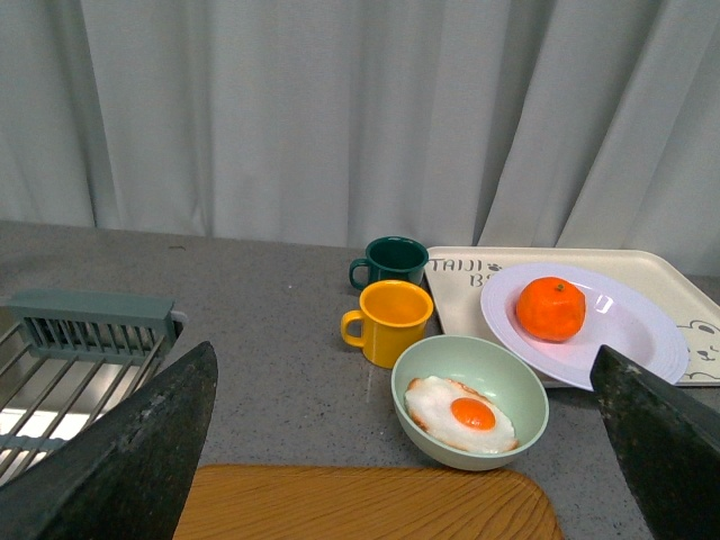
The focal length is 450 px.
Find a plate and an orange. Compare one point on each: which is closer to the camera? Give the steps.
Plate: at (623, 321), depth ≈ 55.8 cm
Orange: at (551, 304), depth ≈ 49.3 cm
Depths: 49.3 < 55.8
Closer to the camera: orange
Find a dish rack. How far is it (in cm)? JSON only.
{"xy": [79, 349], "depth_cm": 54.4}
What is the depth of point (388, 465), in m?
0.380
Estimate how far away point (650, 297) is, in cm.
61.3
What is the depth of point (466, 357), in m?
0.441
